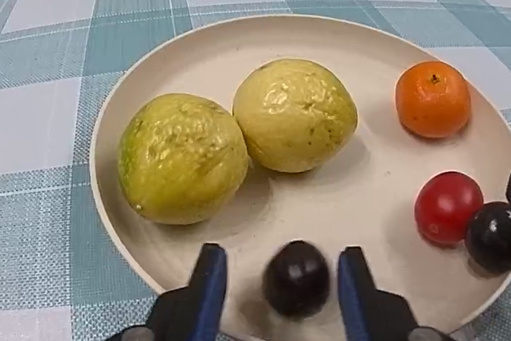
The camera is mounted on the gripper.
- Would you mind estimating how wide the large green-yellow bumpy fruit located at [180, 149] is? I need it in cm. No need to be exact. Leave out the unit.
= 5
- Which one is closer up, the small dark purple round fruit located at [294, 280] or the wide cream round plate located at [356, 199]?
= small dark purple round fruit
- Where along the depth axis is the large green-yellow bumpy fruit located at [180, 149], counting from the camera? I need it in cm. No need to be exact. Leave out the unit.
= 13
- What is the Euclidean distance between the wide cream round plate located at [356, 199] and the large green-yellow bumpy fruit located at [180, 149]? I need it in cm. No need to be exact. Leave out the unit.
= 8
